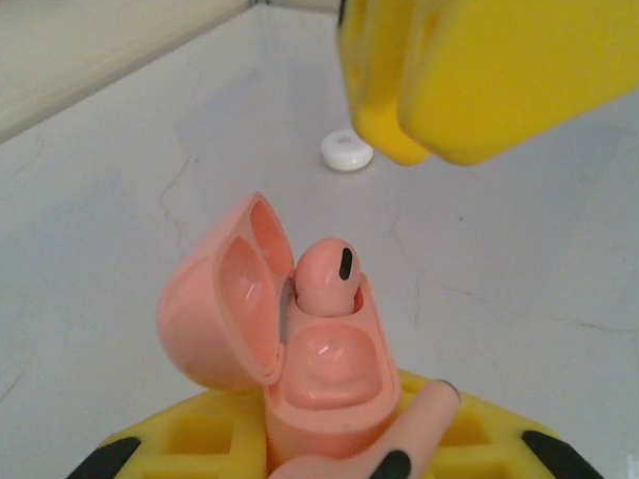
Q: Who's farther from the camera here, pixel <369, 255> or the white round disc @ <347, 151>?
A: the white round disc @ <347, 151>
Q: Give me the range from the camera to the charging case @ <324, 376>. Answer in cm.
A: approx. 7.0 cm
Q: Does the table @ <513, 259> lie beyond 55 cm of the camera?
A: no
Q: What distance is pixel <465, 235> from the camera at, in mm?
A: approx. 319 mm
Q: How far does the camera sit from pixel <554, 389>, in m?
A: approx. 0.234 m
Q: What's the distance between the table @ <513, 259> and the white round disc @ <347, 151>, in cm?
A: approx. 16.7 cm
